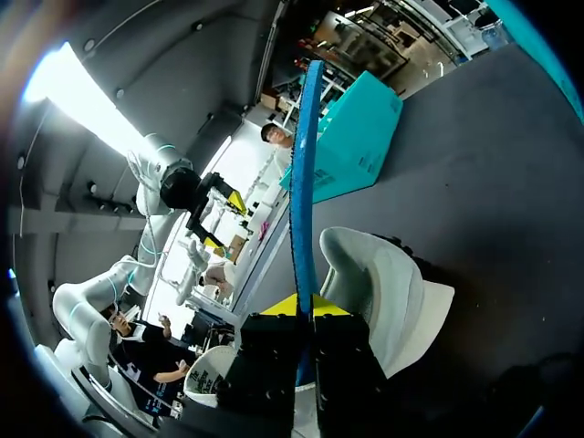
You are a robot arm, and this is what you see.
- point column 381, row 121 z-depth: 37.0 cm
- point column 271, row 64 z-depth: 319.5 cm
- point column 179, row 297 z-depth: 147.6 cm
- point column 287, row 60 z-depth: 245.9 cm
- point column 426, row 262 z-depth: 17.1 cm
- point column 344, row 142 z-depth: 33.3 cm
